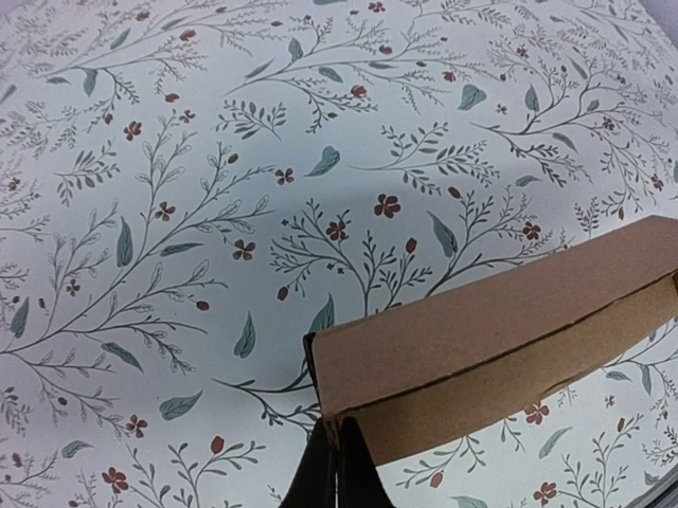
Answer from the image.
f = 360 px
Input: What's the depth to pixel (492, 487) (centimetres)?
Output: about 18.0 cm
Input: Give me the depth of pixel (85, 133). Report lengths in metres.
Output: about 0.235 m
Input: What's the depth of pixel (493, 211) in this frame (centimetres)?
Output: about 22.8 cm
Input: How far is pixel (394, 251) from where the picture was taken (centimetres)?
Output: about 21.8 cm
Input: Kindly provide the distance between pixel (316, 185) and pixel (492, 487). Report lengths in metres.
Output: about 0.227 m
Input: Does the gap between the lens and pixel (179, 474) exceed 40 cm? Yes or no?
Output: no
